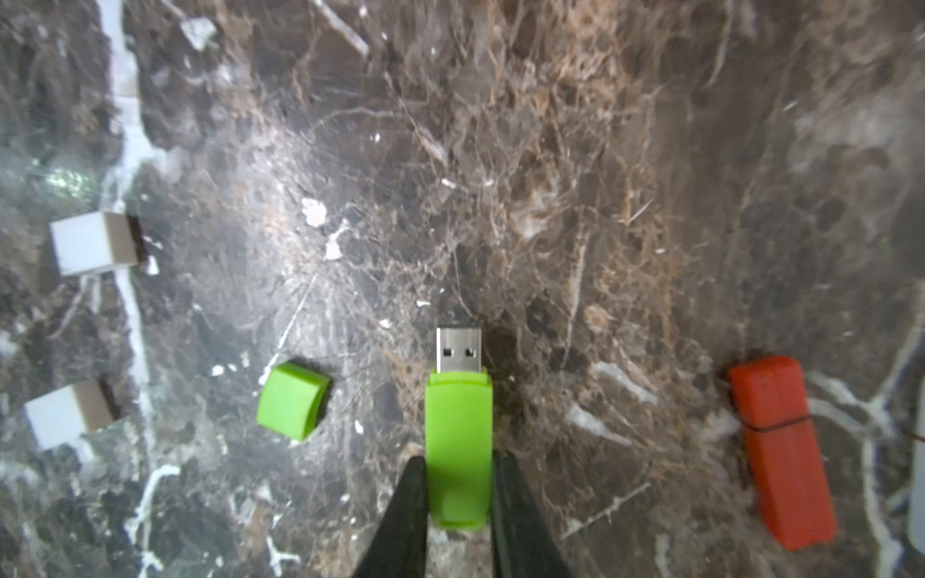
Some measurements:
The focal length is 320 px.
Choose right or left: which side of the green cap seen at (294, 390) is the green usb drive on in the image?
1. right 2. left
1.
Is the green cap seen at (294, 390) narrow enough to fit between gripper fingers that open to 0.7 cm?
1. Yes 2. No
2.
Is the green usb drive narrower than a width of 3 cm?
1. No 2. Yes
2.
